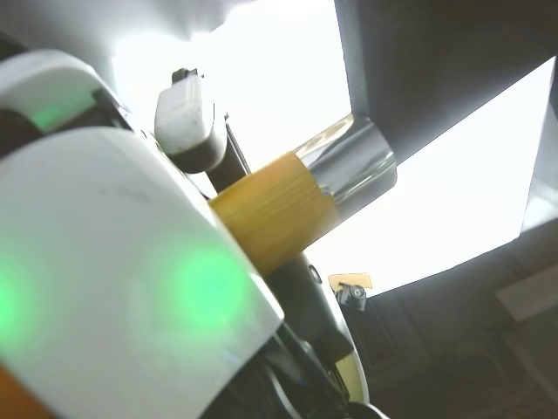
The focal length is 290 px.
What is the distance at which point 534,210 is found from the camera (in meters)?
0.588

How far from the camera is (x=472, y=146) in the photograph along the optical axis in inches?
18.04

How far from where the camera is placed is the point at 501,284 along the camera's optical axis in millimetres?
1807

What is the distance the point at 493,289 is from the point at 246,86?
2093 mm

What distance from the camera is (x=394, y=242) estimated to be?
0.606m

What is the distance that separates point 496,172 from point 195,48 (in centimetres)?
51.9

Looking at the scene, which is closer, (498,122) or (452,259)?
(498,122)

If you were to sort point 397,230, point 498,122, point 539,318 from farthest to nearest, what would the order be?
point 539,318 → point 397,230 → point 498,122

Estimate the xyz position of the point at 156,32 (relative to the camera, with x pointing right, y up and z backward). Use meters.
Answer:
(-0.138, 0.208, -0.289)

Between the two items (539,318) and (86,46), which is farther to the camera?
(539,318)

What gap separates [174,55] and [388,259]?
55.0 centimetres

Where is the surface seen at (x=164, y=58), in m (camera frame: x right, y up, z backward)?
(-0.137, 0.192, -0.306)

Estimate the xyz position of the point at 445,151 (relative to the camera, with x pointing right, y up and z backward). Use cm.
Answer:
(25.2, 13.5, -46.2)

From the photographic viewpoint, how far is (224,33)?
0.298 metres

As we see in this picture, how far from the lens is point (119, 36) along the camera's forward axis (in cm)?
28.5

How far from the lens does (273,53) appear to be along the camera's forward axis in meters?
0.317

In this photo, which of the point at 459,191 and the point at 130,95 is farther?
the point at 459,191

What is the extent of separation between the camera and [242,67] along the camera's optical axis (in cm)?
32.3

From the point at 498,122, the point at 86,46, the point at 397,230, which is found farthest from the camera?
the point at 397,230

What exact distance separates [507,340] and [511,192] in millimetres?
1708

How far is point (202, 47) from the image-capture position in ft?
1.000

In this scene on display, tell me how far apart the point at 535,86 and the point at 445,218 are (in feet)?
0.841

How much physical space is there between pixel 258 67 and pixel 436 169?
0.337 metres
